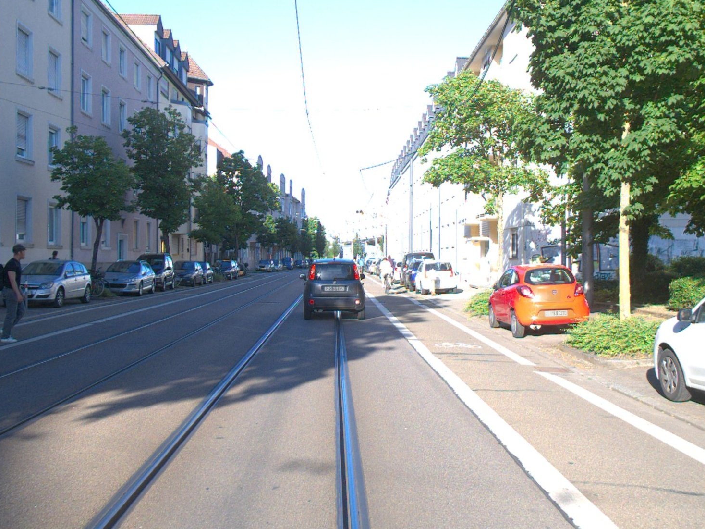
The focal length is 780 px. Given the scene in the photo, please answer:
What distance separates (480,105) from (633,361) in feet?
37.7

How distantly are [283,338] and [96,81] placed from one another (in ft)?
97.1

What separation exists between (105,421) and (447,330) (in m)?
10.7

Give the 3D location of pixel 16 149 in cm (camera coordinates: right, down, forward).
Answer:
(-1288, -420, 2976)

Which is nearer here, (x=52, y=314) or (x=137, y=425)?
(x=137, y=425)

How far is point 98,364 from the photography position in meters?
11.1

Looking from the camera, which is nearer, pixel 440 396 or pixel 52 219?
pixel 440 396

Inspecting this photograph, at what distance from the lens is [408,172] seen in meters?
79.3

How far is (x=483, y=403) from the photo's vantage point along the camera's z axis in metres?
8.29

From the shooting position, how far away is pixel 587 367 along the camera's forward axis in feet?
39.1

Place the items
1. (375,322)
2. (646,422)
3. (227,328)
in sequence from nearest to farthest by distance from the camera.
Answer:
(646,422), (227,328), (375,322)

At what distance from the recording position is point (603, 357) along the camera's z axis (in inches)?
477

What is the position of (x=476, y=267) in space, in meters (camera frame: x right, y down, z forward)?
(7.03, 0.16, 43.97)

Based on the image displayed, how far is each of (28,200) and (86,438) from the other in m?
27.5

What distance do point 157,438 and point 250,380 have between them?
9.88 feet

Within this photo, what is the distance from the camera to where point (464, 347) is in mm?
13965

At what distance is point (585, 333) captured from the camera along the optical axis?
13.4m

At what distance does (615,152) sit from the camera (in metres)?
13.3

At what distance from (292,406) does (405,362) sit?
380 centimetres

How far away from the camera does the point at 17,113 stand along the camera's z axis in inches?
1173

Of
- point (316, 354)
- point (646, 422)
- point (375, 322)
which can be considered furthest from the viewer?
point (375, 322)

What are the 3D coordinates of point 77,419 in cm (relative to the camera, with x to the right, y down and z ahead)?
(-261, 140, 737)

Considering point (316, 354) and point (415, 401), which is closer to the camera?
point (415, 401)
